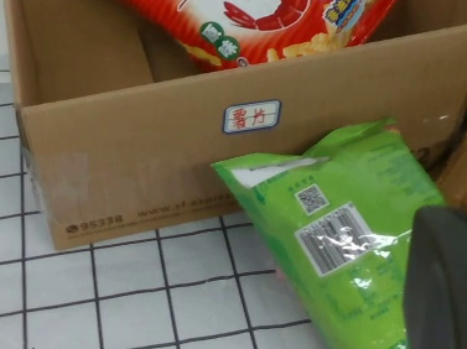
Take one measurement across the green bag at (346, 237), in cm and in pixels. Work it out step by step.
Real span ≈ 10.3 cm
Edges: (286, 276), (433, 183)
Span in pixels = √((433 − 286)² + (276 − 183)²) = 174 px
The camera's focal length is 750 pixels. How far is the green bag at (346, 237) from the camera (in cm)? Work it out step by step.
Depth = focal length × real span / span in pixels = 750 × 10.3 / 174 = 44.4 cm
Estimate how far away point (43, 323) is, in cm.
50.2
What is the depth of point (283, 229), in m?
0.435
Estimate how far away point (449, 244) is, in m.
0.097
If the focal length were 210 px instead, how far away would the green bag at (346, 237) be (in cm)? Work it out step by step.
Depth = focal length × real span / span in pixels = 210 × 10.3 / 174 = 12.4 cm
